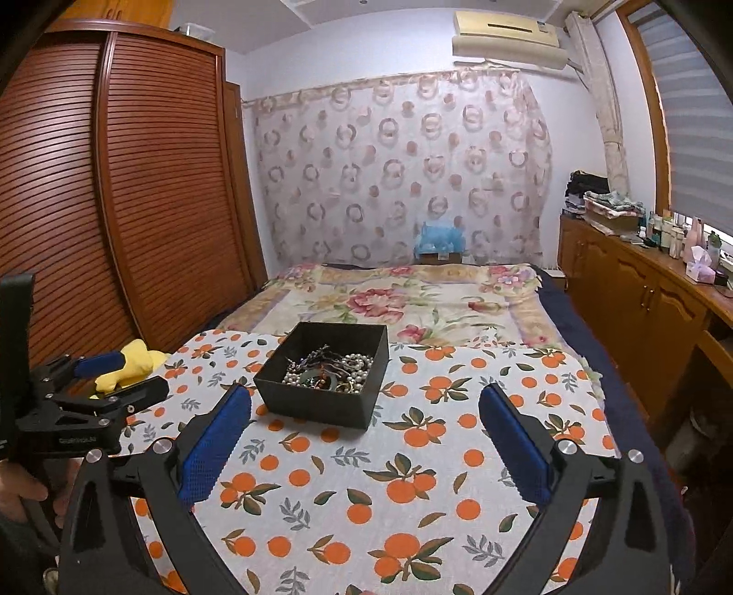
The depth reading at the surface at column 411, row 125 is 1.73 m.
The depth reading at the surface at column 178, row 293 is 0.95 m.
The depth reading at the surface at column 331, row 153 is 1.93 m.
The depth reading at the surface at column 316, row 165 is 2.00 m.
